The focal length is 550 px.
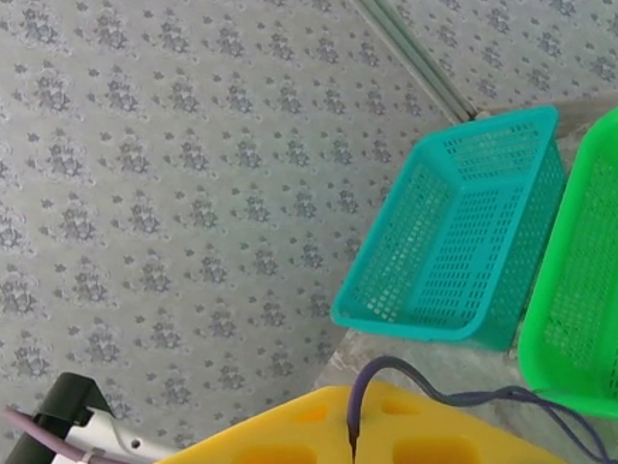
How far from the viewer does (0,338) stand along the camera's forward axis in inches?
28.62

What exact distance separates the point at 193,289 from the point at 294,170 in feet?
0.813

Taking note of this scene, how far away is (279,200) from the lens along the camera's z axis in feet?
2.949

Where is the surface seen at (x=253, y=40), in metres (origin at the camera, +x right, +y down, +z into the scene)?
(-0.086, -0.301, 0.857)

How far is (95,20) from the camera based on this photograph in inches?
29.36

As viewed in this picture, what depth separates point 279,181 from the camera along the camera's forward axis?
896 millimetres

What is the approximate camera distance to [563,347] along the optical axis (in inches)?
21.27

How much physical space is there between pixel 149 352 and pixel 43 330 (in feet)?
0.471

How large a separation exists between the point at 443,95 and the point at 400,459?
3.386ft

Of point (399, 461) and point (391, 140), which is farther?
point (391, 140)

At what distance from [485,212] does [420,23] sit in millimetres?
360

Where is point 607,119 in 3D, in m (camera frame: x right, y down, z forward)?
(0.351, -0.132, 0.619)

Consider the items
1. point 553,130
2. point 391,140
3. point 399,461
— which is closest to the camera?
point 399,461

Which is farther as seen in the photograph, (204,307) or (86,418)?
(204,307)

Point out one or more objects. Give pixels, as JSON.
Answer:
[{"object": "dark cable", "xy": [487, 396]}]

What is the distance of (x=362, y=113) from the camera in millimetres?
965

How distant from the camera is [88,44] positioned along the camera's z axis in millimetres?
745

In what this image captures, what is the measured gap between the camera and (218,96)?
836 mm
